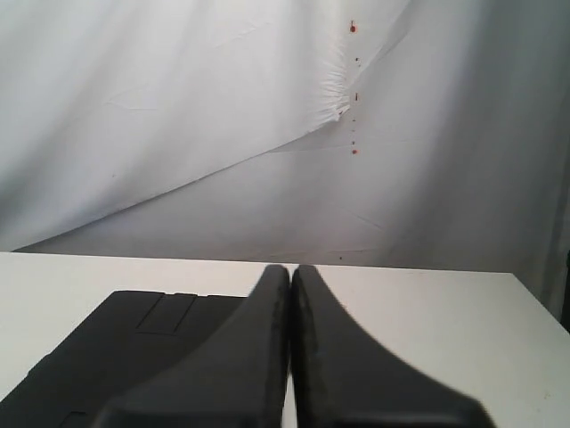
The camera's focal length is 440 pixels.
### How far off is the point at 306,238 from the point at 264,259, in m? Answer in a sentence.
Between the point at 264,259 and the point at 306,238, the distance is 0.111 meters.

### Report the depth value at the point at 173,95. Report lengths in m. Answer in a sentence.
The depth of the point at 173,95 is 0.905 meters.

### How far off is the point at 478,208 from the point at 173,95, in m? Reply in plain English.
Straight-line distance, the point at 173,95 to the point at 478,208: 0.701 meters.

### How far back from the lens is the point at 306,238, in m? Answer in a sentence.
The distance between the lens and the point at 306,238 is 1.003 meters.

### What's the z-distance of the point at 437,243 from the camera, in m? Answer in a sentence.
From where the picture was taken, the point at 437,243 is about 1.001 meters away.

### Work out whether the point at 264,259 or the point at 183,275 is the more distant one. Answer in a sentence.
Between the point at 264,259 and the point at 183,275, the one lying at greater depth is the point at 264,259.

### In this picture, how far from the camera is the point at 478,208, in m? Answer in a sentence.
The camera sees the point at 478,208 at a depth of 0.975 meters.

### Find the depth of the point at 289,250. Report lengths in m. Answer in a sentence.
The camera is separated from the point at 289,250 by 1.012 meters.

